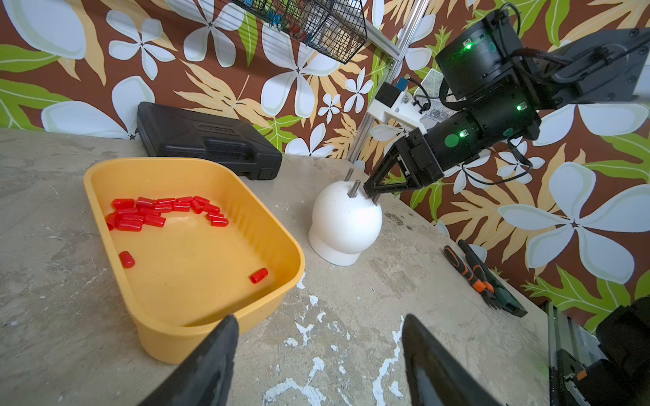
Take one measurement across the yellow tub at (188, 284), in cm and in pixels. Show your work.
Real size ≈ 16.3 cm
Opposite edges: (114, 273), (267, 209)
Size in pixels = √((267 − 114)² + (273 − 209)²) = 166 px
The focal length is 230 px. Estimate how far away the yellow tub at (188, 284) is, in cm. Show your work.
Depth = focal length × real size ÷ size in pixels = 230 × 16.3 ÷ 166 = 22.6 cm
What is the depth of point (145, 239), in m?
0.27
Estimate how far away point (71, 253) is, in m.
0.23
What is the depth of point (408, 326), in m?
0.09
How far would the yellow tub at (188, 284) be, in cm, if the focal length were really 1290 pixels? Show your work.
Depth = focal length × real size ÷ size in pixels = 1290 × 16.3 ÷ 166 = 126.7 cm
